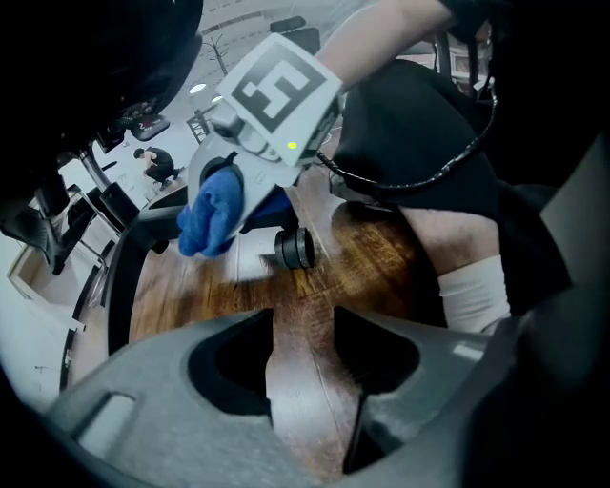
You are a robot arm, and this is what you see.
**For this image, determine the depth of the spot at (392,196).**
15.5 cm

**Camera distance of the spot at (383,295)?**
16.6 cm

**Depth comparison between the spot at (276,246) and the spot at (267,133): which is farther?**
The spot at (276,246)

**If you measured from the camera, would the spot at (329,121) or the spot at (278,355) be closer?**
The spot at (329,121)

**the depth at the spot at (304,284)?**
20.5 cm

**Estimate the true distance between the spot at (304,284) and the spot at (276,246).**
6.9 cm

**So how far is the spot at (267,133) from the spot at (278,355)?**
22.6 cm

